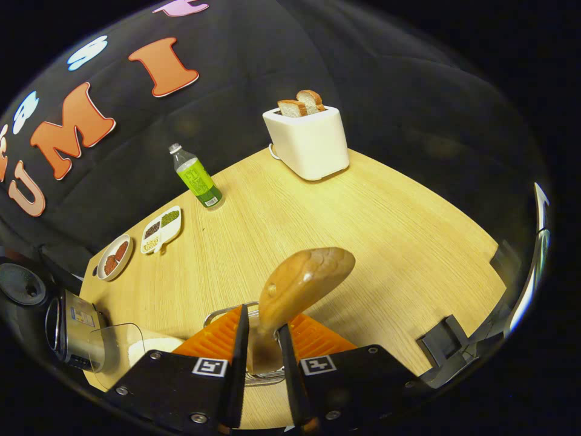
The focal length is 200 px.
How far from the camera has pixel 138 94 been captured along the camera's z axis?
33.5 cm

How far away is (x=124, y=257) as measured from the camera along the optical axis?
39.8 centimetres

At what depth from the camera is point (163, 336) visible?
0.21m

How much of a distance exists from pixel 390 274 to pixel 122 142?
79.2cm

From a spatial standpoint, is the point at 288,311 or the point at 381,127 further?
the point at 381,127

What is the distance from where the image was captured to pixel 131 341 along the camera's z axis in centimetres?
21.0

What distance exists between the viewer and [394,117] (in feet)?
1.65

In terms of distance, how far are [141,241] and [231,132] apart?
20.16 inches

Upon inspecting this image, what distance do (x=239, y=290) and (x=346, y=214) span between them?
231 millimetres

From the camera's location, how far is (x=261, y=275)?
287 millimetres

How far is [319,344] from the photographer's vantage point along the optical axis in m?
0.09

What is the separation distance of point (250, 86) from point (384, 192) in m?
0.56

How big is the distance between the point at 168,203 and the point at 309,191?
0.51m

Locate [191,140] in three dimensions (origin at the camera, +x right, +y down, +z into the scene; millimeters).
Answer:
(-317, -301, 535)

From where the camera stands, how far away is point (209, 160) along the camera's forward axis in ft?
2.02

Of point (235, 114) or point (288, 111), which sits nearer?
point (288, 111)

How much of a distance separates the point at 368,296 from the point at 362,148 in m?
0.71

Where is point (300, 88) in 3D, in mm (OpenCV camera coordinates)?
(63, -544, 571)

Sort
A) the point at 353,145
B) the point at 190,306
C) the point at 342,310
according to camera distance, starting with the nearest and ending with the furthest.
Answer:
the point at 342,310 < the point at 190,306 < the point at 353,145

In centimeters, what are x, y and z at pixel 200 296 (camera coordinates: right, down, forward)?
(-15.1, 15.5, 28.2)

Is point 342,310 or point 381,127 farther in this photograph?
point 381,127

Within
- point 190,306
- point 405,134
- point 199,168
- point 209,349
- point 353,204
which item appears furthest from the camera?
point 405,134

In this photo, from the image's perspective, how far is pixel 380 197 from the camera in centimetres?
33.6
